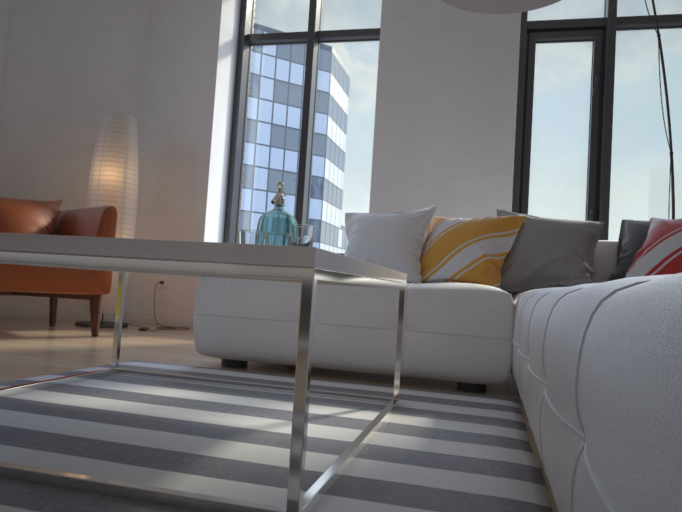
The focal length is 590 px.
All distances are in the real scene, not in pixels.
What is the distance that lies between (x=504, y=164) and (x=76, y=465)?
11.6ft

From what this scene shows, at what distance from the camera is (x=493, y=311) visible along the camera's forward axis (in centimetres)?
228

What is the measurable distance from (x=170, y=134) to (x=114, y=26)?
3.17ft

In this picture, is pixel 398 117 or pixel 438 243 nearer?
pixel 438 243

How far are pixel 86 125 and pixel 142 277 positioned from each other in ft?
4.13

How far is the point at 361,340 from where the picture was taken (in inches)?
93.9

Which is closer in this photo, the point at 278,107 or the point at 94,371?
the point at 94,371

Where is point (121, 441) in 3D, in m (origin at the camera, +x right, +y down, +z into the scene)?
(-0.49, 0.41, 1.31)

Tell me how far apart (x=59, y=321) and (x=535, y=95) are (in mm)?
4003

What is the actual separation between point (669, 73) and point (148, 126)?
4001mm

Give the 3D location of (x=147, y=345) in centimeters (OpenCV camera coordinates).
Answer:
(-107, 50, 327)

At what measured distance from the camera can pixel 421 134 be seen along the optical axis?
426 centimetres

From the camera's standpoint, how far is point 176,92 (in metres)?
4.76

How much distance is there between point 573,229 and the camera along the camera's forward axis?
2948mm

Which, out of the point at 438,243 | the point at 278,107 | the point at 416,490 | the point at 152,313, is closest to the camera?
the point at 416,490

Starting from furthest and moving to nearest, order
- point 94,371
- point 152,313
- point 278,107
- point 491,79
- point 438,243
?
point 278,107
point 152,313
point 491,79
point 438,243
point 94,371

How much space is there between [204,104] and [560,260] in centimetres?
308

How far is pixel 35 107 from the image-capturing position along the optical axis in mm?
4432

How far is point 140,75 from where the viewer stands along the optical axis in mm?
4829

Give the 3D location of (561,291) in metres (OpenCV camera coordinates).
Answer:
(0.44, 0.07, 1.18)

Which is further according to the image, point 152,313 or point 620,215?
point 152,313

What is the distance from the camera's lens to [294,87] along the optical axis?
5.02 meters

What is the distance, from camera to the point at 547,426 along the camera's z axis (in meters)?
0.89
